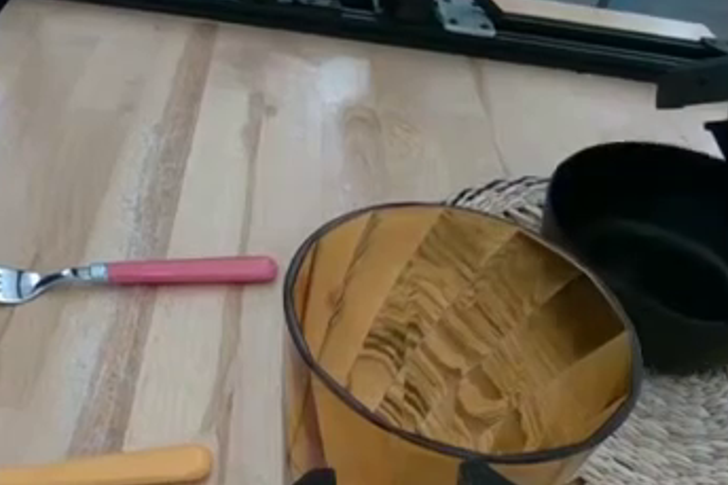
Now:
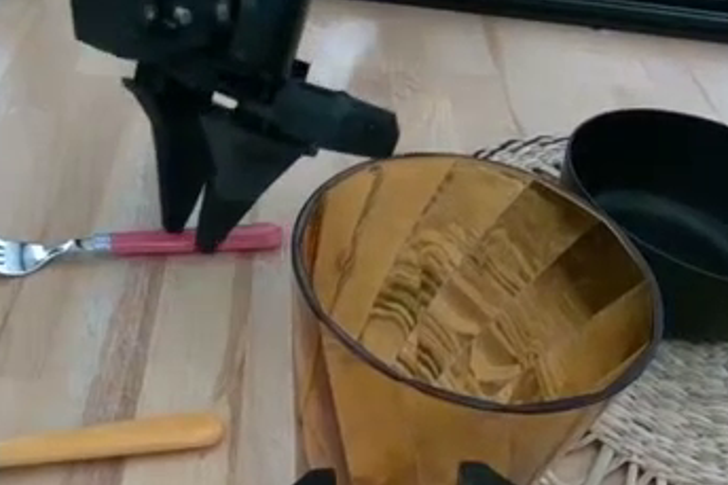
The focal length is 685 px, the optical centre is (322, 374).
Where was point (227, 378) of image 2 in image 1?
[215, 411]
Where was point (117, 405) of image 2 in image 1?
[104, 437]
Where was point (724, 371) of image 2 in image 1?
[704, 411]
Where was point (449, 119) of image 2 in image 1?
[438, 158]
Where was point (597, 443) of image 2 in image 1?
[580, 481]
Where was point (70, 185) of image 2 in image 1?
[63, 216]
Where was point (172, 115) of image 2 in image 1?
moved
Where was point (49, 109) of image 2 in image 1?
[44, 140]
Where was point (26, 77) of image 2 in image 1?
[21, 108]
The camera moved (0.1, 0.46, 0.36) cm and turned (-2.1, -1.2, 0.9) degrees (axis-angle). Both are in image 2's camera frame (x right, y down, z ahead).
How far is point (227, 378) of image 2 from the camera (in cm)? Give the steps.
Match in image 1: (215, 411)
Lens distortion: small
With the camera's turn undone = (215, 411) rotated by (2.1, 1.2, -0.9) degrees = (230, 387)
Shift in y = 387 - 378 = 9 px, too small to triangulate
Estimated depth ≈ 33.2 cm
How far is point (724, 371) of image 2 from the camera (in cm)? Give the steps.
Match in image 1: (704, 411)
Lens distortion: small
With the camera's turn undone = (704, 411) rotated by (2.1, 1.2, -0.9) degrees = (723, 380)
Shift in y = 380 - 371 = 9 px, too small to triangulate
Estimated depth ≈ 36.8 cm
